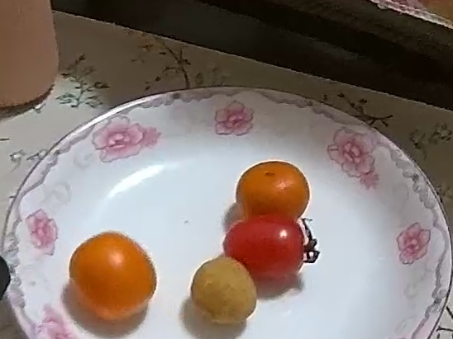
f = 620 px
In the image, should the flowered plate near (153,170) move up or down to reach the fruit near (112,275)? down
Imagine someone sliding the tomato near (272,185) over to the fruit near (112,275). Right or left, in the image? left
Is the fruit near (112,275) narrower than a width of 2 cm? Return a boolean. false
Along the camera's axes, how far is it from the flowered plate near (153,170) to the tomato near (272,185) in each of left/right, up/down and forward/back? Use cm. right by 5.4 cm, down by 1.0 cm, back by 3.7 cm
